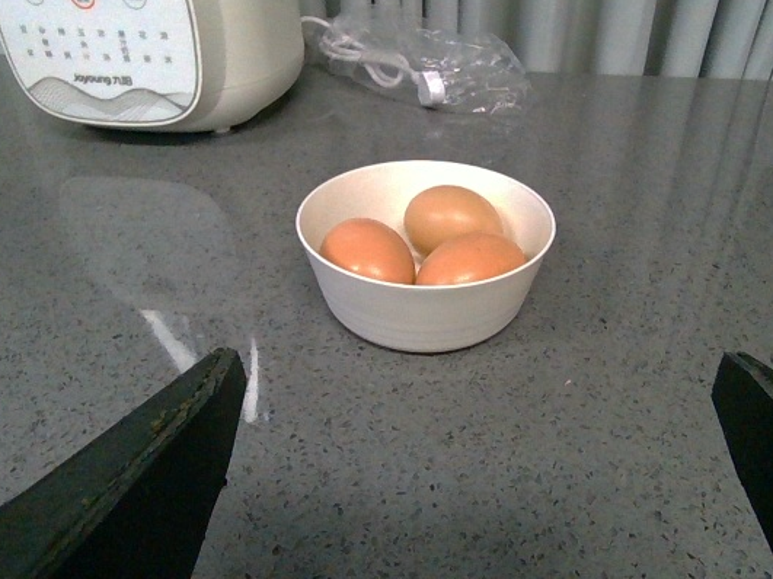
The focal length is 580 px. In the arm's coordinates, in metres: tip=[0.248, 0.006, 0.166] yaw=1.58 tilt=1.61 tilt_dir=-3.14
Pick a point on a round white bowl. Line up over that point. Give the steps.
Round white bowl: at (425, 296)
Going straight down, the gripper lands: below the picture
Error right in the picture ≈ -0.008 m
Error up in the picture ≈ 0.107 m
Picture right, in the arm's axes = (cos(yaw), sin(yaw)) = (cos(1.58), sin(1.58)) = (-0.009, 1.000)
Picture up, in the arm's axes = (-sin(yaw), cos(yaw)) = (-1.000, -0.009)
Move = error right · picture right + error up · picture up = -0.008 · (-0.009, 1.000) + 0.107 · (-1.000, -0.009) = (-0.107, -0.009) m
New position = tip + move = (0.248, 0.006) + (-0.107, -0.009) = (0.141, -0.003) m
Length of the move = √((-0.107)² + (-0.009)²) = 0.107 m
Lined up to begin with (within 0.02 m)? 0.107 ≥ 0.02, so no
